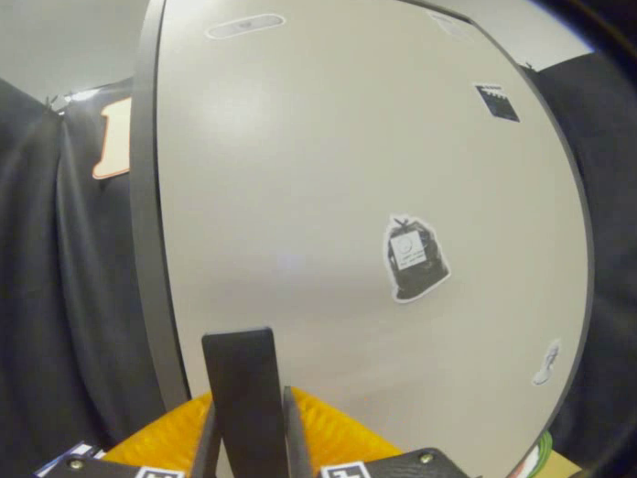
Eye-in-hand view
Guess how far the black bag-shaped sticker @ (415, 257) is from the lens.
(1) 0.221 m
(2) 0.317 m
(3) 0.155 m
Answer:
3
For this image, determine the depth of the surface at (326, 265).
(1) 0.143 m
(2) 0.060 m
(3) 0.039 m
(4) 0.093 m
Answer:
1
Work out how far the surface at (453, 170) is from the black bag-shaped sticker @ (415, 257).
(1) 0.069 m
(2) 0.210 m
(3) 0.368 m
(4) 0.120 m
Answer:
1
For this image, determine the depth of the surface at (116, 107).
(1) 0.715 m
(2) 1.113 m
Answer:
1
please estimate depth for the surface at (54, 314)
(1) 1.126 m
(2) 0.523 m
(3) 1.651 m
(4) 0.767 m
Answer:
2
Quick sanity check: the surface at (309, 297) more than 0.3 m out from the camera?
(1) Yes
(2) No
Answer:
2
For this image, determine the depth of the surface at (453, 170).
(1) 0.043 m
(2) 0.168 m
(3) 0.332 m
(4) 0.085 m
Answer:
2
